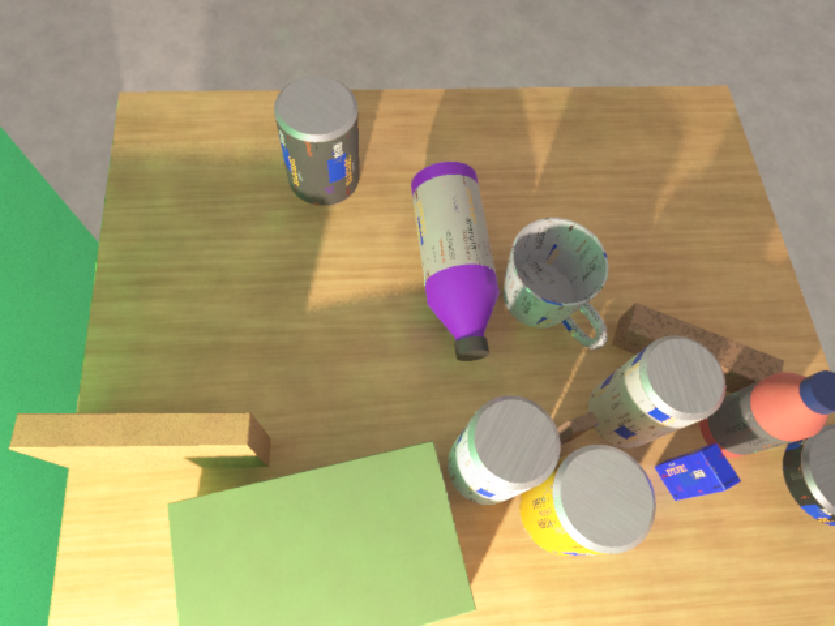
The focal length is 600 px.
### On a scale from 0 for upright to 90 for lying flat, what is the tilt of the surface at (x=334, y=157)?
0°.

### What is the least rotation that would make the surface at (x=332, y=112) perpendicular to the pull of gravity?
0°.

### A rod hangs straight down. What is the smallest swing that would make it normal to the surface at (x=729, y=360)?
0°.

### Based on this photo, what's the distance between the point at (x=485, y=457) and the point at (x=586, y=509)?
8 cm.

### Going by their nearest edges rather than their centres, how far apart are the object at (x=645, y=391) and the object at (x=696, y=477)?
2 cm.

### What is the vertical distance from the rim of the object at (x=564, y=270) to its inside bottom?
7 cm.

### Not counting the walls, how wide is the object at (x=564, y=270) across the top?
8 cm.

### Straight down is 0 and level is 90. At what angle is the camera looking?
23°.

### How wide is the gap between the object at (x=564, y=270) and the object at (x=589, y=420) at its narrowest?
7 cm.

